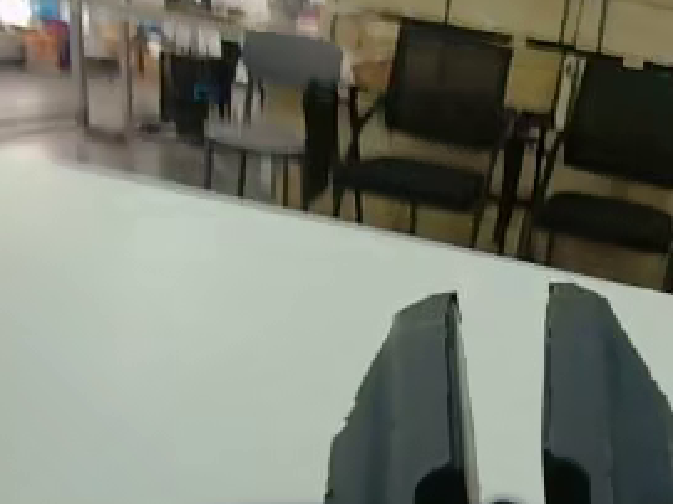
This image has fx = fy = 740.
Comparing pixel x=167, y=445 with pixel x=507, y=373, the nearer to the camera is pixel x=167, y=445.
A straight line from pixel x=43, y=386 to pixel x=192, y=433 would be 78 millimeters long.
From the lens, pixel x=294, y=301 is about 503 millimeters away.
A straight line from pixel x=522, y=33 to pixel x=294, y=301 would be 2451 millimeters long.
